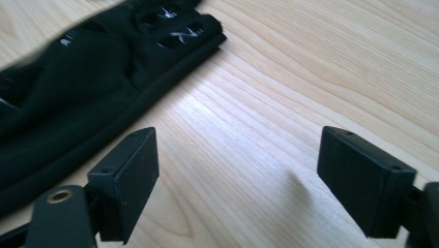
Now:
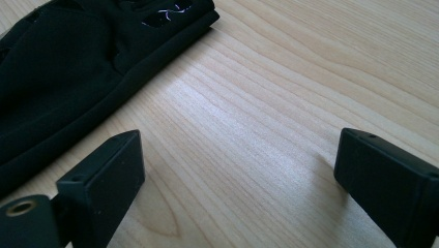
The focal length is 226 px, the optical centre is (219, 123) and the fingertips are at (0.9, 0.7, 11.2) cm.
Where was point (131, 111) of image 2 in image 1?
[147, 123]
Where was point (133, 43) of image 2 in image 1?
[149, 63]
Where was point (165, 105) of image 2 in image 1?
[177, 119]
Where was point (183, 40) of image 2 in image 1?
[194, 60]
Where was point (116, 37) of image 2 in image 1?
[134, 57]
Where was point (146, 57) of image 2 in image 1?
[161, 75]
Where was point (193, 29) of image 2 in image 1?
[202, 50]
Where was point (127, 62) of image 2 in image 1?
[145, 79]
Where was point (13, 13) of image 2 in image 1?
[39, 31]
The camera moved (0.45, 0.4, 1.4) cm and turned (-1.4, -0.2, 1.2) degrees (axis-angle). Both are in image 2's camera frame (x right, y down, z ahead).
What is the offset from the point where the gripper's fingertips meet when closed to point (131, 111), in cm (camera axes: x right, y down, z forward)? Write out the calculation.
Same point in image 1: (147, 123)
Lens distortion: small
Without the rotation = (147, 123) rotated by (1.4, 0.2, -1.2) degrees = (148, 119)
Parallax in x = 148 - 131 = 17 px
Pixels from centre = 148 - 219 = -71 px
Depth = (focal length * move right - pixels from centre * move ahead) / parallax = (226 * 0.45 - (-71) * 1.4) / 17 = (101.7 - (-99.4)) / 17 = 201.1 / 17 = 11.8 cm
Right of the camera = (x - centre x) * depth / focal length = (131 - 219) * 11.8 / 226 = -4.6 cm
Down from the camera = (y - centre y) * depth / focal length = (111 - 123) * 11.8 / 226 = -0.6 cm
From the fingertips = (right, down, depth) - fingertips = (-4.6, -0.6, 11.8) - (0.9, 0.7, 11.2) = (-5.5, -1.3, 0.6) cm
Between the fingers? no
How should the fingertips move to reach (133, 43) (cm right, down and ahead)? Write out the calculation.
Same point in image 1: (149, 63)
Lens distortion: small
Without the rotation = (149, 63) rotated by (1.4, 0.2, -1.2) degrees = (148, 59)
Parallax in y = 59 - 43 = 16 px
Pixels from centre = 59 - 123 = -64 px
Depth = (focal length * move down - pixels from centre * move ahead) / parallax = (226 * 0.4 - (-64) * 1.4) / 16 = (90.4 - (-89.6)) / 16 = 180 / 16 = 11.2 cm
Right of the camera = (x - centre x) * depth / focal length = (133 - 219) * 11.2 / 226 = -4.3 cm
Down from the camera = (y - centre y) * depth / focal length = (43 - 123) * 11.2 / 226 = -4.0 cm
From the fingertips = (right, down, depth) - fingertips = (-4.3, -4.0, 11.2) - (0.9, 0.7, 11.2) = (-5.2, -4.7, 0.0) cm
Between the fingers? no
